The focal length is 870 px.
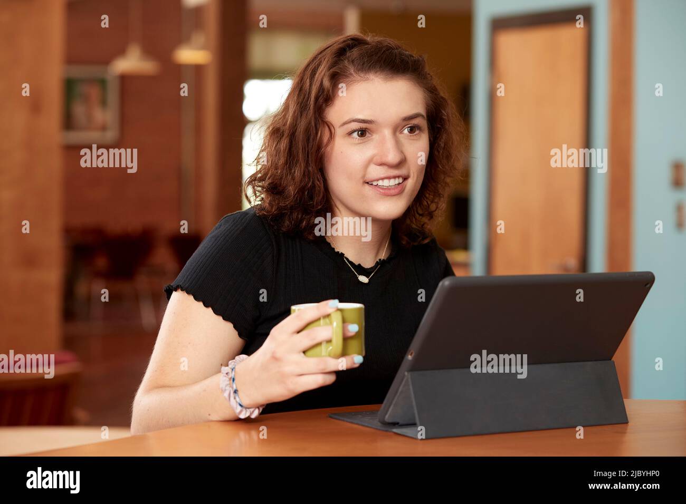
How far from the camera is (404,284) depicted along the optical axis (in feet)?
6.86

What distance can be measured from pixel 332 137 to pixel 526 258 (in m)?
3.55

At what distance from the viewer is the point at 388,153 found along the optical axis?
182 cm

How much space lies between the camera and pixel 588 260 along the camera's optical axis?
4938 mm

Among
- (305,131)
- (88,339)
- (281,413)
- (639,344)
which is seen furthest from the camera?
(88,339)

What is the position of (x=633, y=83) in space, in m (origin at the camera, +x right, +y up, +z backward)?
(1.49, 0.87, -4.47)

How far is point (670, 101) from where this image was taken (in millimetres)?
4387

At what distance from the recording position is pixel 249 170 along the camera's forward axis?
8.91 meters

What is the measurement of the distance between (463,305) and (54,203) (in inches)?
154

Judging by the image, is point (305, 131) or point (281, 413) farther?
point (305, 131)

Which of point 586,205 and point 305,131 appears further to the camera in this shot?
point 586,205

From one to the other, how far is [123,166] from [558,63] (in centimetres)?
862

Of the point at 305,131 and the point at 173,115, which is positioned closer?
the point at 305,131

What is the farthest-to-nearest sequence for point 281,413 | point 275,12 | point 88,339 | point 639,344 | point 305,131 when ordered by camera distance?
point 275,12, point 88,339, point 639,344, point 305,131, point 281,413

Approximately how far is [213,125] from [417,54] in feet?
18.7

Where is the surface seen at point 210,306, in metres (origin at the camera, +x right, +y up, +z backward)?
(-0.26, -0.11, -1.73)

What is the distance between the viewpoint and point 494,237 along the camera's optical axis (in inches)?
215

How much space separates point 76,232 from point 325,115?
9.46 metres

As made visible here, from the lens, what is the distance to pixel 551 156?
513cm

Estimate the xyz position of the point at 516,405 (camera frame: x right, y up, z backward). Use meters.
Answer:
(0.30, -0.26, -1.48)

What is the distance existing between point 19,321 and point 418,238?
323 centimetres

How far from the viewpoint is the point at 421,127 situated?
1903 mm

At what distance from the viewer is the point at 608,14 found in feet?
15.6
